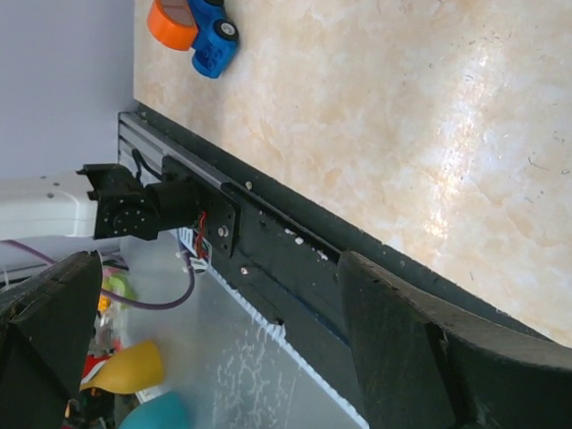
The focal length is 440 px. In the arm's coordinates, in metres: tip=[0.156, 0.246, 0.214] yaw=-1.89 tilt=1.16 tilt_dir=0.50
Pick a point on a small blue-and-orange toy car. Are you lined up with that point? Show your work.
Small blue-and-orange toy car: pixel (190, 23)
Spot straight below the gripper: (518, 200)
Error right in the picture ≈ -0.307 m
Error up in the picture ≈ 0.138 m
Picture right, in the arm's axes = (cos(yaw), sin(yaw)) = (cos(-1.89), sin(-1.89)) = (-0.314, -0.949)
Picture up, in the arm's axes = (-sin(yaw), cos(yaw)) = (0.949, -0.314)
Move = error right × picture right + error up × picture up = -0.307 × (-0.314, -0.949) + 0.138 × (0.949, -0.314) = (0.227, 0.248) m
Goal = tip + move = (0.156, 0.246) + (0.227, 0.248) = (0.383, 0.494) m
Length of the move = √(0.227² + 0.248²) = 0.336 m
Lined up (within 0.02 m)? 0.336 ≥ 0.02, so no
